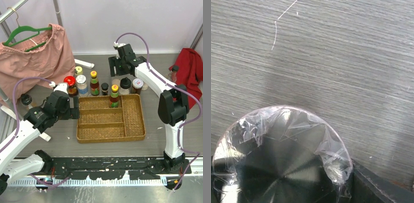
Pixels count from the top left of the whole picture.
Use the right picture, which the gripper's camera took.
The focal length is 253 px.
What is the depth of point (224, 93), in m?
0.274
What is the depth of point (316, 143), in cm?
11.7
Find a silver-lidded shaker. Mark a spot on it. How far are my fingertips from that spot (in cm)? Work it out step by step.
Where the fingertips would meet: at (279, 161), depth ~ 14.9 cm
Silver-lidded shaker: at (283, 171), depth ~ 11.7 cm
Ahead = object depth - fingertip depth = 11.7 - 14.9 = -3.2 cm
Right of the fingertips ~ 0.2 cm
Down from the fingertips ~ 0.1 cm
Straight-line distance = sqrt(ahead**2 + right**2 + down**2) = sqrt((-3.2)**2 + 0.2**2 + 0.1**2) = 3.2 cm
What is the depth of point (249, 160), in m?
0.118
